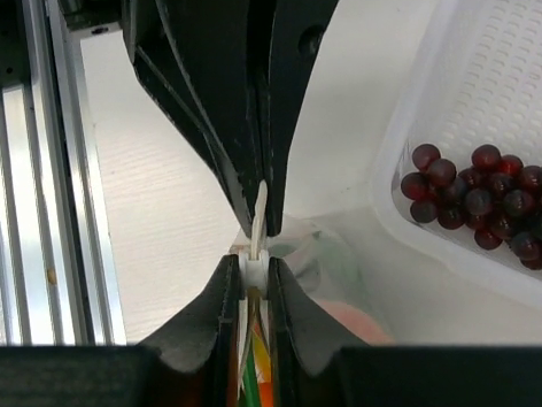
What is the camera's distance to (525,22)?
0.399m

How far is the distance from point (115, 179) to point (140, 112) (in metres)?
0.067

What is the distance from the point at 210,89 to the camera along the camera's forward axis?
115 mm

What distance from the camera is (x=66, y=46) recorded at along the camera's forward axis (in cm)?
43.0

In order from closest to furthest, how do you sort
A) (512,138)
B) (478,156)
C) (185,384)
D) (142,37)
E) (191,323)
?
(185,384) < (191,323) < (142,37) < (478,156) < (512,138)

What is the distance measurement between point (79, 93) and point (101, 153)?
6.5cm

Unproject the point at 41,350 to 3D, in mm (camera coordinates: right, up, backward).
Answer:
(-18, -11, -34)

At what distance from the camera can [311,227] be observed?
0.384 m

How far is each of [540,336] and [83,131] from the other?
1.413 ft

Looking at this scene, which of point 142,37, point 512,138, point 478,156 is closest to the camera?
point 142,37

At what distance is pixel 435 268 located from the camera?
1.230ft

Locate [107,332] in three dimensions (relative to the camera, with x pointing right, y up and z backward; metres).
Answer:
(-0.142, -0.112, -0.384)

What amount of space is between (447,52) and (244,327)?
1.155 feet

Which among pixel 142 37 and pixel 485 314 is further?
pixel 485 314

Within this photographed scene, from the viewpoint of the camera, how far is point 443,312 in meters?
0.369

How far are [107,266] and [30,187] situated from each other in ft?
0.346

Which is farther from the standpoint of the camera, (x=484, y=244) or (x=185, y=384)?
(x=484, y=244)

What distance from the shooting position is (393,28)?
1.344 ft

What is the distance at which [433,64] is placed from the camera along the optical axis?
0.971 ft

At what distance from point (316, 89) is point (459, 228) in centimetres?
17.0

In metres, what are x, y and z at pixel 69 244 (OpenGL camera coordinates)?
(-0.182, -0.037, -0.399)

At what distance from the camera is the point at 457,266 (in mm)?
274

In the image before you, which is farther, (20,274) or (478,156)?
(20,274)
